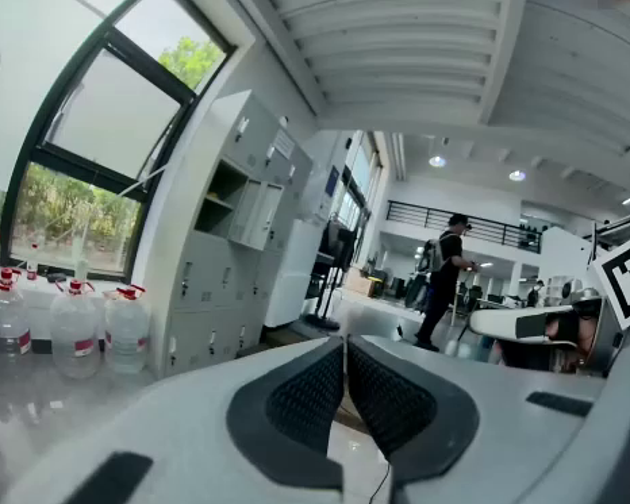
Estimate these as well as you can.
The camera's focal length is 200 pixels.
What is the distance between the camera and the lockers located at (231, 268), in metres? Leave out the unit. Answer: 1.33
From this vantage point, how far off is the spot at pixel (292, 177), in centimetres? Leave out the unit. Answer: 163
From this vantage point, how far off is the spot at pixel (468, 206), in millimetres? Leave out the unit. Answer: 5180
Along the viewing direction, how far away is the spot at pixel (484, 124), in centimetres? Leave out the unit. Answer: 138
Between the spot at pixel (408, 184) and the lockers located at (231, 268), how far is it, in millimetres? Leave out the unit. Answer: 6109
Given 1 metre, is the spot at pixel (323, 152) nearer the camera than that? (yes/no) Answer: no
